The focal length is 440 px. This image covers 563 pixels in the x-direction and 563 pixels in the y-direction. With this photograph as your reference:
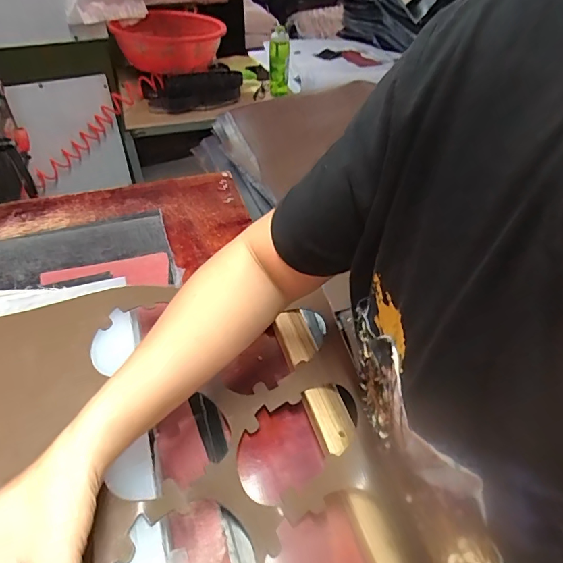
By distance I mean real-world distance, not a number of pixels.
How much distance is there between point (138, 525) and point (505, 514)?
23.7 centimetres

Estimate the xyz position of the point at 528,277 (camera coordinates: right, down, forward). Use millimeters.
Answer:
(105, -2, 189)

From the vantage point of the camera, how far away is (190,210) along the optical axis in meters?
0.688

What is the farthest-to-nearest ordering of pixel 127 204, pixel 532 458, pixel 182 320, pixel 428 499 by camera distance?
pixel 127 204 → pixel 182 320 → pixel 428 499 → pixel 532 458

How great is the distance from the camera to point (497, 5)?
0.656 feet

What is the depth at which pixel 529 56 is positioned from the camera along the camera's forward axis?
19.4cm

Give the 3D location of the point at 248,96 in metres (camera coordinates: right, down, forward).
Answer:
(-0.129, -0.726, 1.737)

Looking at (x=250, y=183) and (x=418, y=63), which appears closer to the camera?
(x=418, y=63)

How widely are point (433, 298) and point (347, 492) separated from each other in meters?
0.213

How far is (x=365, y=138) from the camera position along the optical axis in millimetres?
255

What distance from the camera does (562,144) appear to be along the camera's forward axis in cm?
18.3

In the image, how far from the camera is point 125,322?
0.447 metres

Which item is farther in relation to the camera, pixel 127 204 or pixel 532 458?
pixel 127 204

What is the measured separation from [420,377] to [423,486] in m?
0.060

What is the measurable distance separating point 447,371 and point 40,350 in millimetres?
369

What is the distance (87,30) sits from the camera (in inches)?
58.31

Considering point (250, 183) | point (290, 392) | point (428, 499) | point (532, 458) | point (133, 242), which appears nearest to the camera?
point (532, 458)

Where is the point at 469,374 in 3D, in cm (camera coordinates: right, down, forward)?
(8.8, 4.4, 20.9)

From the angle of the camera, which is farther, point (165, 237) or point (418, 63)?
point (165, 237)

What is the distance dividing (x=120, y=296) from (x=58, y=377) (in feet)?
0.343

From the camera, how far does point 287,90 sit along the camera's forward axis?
166.8 cm

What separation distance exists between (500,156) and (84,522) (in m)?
0.294

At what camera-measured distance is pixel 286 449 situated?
418mm
